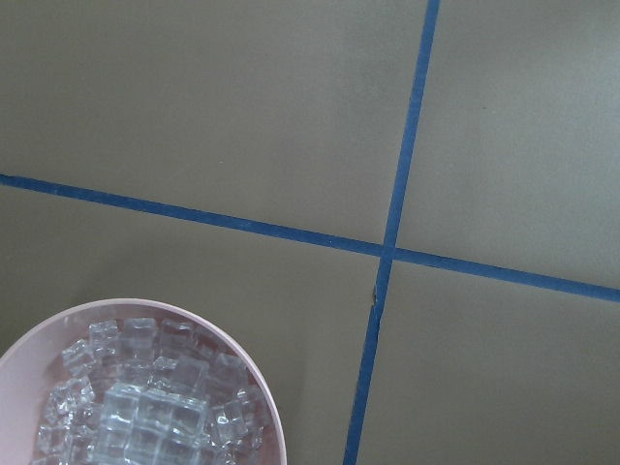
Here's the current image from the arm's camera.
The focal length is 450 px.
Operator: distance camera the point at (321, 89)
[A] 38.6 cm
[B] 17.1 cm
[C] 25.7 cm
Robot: A
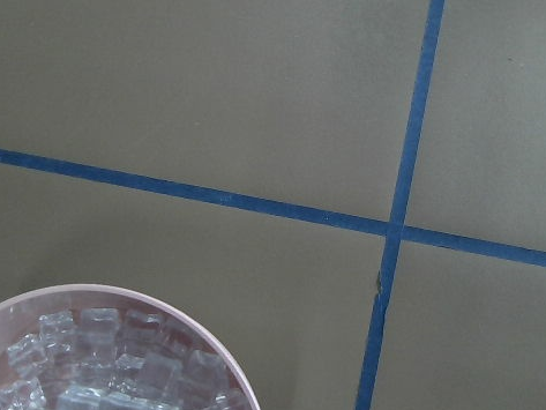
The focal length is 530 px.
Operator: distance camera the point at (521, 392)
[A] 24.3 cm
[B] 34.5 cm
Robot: B
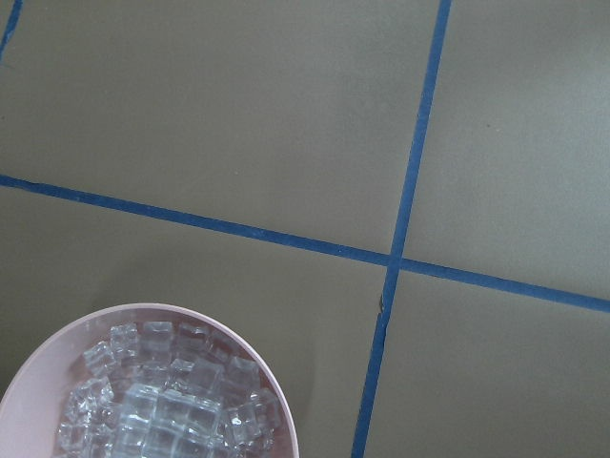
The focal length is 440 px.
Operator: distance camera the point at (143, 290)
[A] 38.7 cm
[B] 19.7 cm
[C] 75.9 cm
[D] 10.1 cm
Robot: A
